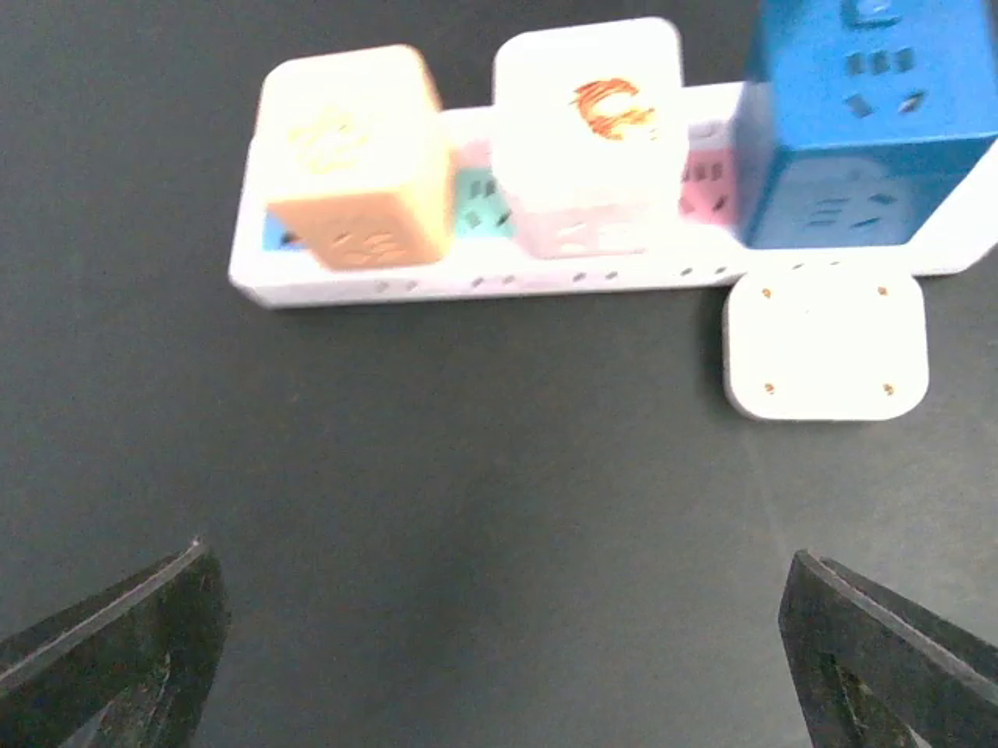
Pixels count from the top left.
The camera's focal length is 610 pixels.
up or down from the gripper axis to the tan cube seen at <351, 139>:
up
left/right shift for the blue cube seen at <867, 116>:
right 10.0 centimetres
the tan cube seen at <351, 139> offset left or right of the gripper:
left 5.1 centimetres
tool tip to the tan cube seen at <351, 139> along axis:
13.8 centimetres
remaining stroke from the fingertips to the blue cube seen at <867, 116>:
11.2 centimetres
